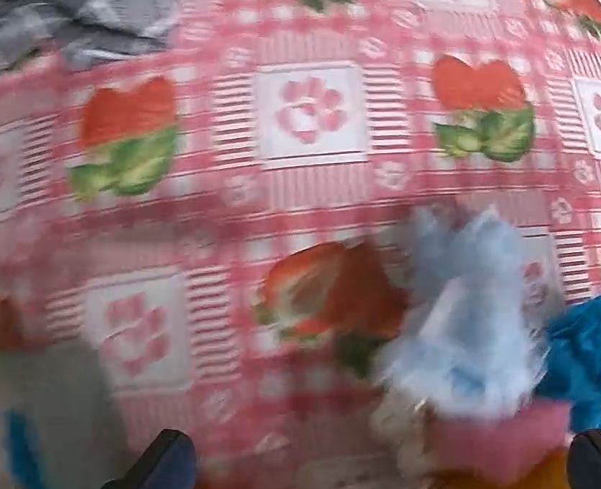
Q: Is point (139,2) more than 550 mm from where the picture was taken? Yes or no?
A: no
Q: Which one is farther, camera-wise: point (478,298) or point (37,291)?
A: Point (37,291) lies farther out.
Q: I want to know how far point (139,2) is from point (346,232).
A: I'd say 214 mm.
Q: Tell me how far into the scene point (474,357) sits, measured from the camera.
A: Roughly 165 mm.
